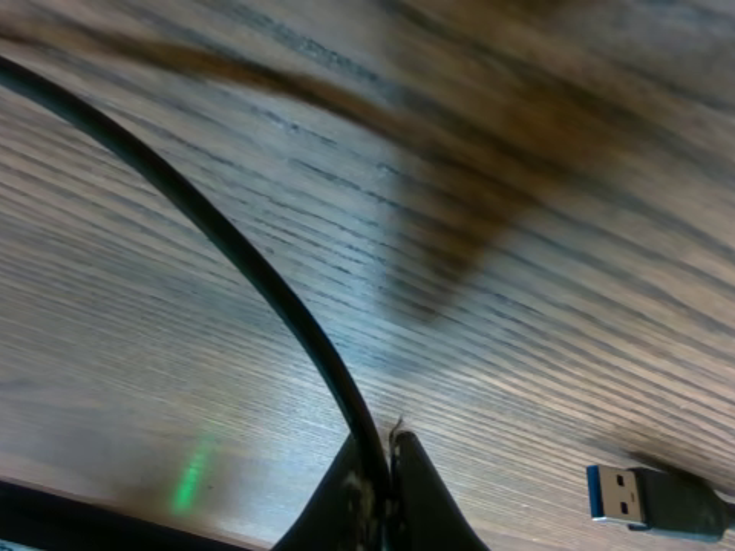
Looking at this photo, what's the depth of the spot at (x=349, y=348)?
~4.3 inches
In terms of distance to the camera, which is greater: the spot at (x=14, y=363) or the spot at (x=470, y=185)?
the spot at (x=14, y=363)
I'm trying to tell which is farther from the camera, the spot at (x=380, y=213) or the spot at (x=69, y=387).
the spot at (x=69, y=387)
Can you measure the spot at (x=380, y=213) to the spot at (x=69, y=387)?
~5.6 inches
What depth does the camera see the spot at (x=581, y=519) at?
~6.4 inches
